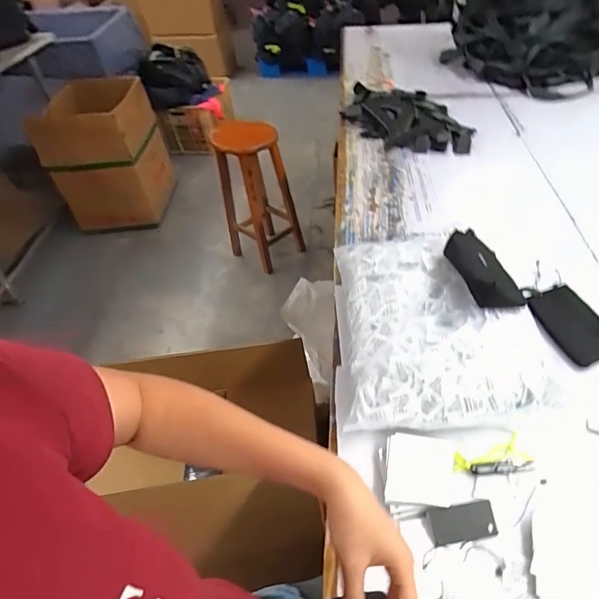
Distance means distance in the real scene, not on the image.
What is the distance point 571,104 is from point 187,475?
1.93 m

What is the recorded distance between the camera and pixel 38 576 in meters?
0.18

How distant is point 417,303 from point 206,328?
1533 millimetres

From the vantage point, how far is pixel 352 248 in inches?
36.06

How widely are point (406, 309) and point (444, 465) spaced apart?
0.919 feet

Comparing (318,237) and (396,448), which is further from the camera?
(318,237)

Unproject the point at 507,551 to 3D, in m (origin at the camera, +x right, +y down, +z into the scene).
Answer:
(0.275, 0.333, 0.495)

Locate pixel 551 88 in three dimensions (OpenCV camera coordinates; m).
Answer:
(1.105, -0.902, 1.903)

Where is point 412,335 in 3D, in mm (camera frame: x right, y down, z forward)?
(188, 61, 694)

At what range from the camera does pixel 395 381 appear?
25.32 inches

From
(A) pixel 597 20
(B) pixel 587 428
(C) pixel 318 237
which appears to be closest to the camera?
(B) pixel 587 428

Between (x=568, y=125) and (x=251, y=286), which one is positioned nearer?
(x=568, y=125)

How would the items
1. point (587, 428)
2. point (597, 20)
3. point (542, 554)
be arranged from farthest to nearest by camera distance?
point (597, 20), point (587, 428), point (542, 554)

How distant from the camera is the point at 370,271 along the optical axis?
83.1cm

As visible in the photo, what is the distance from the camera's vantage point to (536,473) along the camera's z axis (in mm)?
564

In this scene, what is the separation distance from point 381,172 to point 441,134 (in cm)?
28.3

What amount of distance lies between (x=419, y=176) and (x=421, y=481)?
100.7 centimetres

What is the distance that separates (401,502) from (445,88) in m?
2.08

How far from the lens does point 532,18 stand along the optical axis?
185.3 centimetres

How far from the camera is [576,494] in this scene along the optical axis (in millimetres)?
533

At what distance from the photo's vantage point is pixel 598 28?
6.018 ft

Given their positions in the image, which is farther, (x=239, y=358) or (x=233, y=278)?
(x=233, y=278)

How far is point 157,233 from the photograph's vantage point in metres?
2.71
